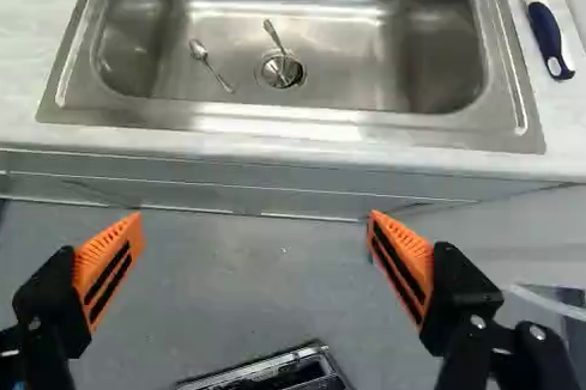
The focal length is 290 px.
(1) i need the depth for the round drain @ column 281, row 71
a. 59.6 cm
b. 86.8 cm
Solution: a
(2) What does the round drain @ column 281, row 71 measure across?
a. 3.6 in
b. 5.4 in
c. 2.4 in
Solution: a
